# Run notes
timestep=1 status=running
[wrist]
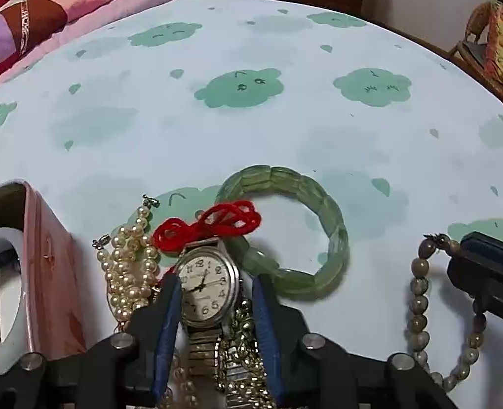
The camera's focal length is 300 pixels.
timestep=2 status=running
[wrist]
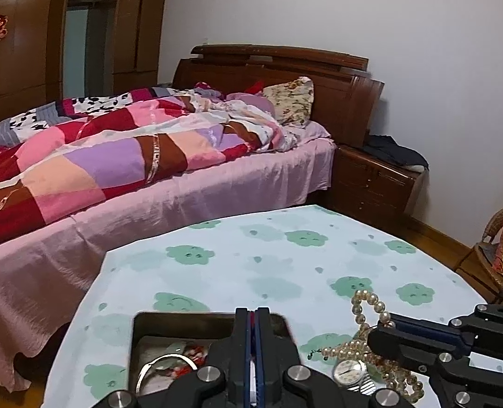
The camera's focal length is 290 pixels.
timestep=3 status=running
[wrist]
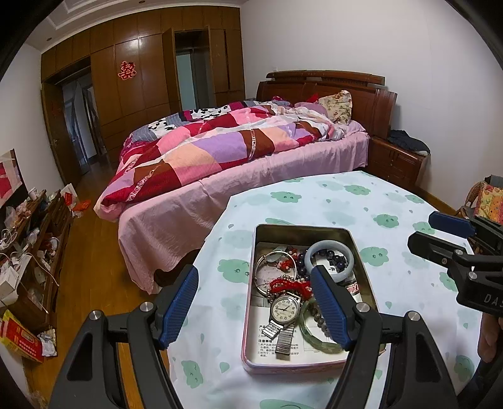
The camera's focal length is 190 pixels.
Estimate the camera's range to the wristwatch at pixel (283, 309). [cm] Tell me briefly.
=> The wristwatch at pixel (283, 309) sits about 20.7 cm away.
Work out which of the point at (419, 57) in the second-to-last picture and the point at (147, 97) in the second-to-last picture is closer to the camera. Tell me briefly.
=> Closer: the point at (419, 57) in the second-to-last picture
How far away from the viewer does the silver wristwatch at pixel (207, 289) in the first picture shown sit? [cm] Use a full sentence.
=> The silver wristwatch at pixel (207, 289) in the first picture shown sits about 11.9 cm away.
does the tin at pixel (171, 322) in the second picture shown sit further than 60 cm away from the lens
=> No
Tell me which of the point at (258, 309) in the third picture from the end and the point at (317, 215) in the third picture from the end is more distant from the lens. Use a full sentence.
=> The point at (317, 215) in the third picture from the end is the more distant one.
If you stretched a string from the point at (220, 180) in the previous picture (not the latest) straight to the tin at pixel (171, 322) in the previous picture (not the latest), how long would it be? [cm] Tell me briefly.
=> 86.1 cm
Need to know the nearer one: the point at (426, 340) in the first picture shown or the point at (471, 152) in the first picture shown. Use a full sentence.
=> I'd say the point at (426, 340) in the first picture shown.
